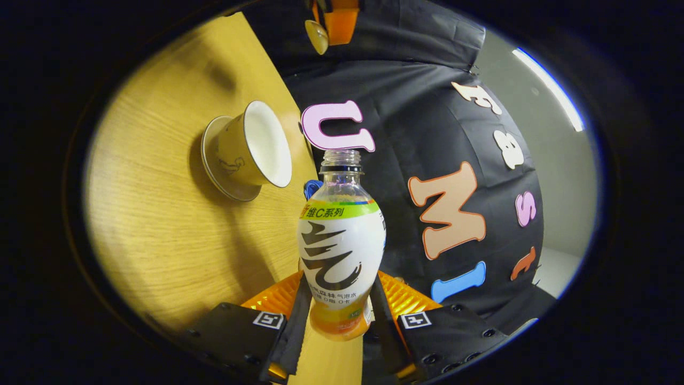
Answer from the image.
Weighing point (348,106) against point (435,237) for camera distance, the nearer is point (435,237).
Measured point to point, point (435,237) and point (348,106) are 78 cm apart.
Along the camera's viewing axis, point (423,280) is 59 cm out.
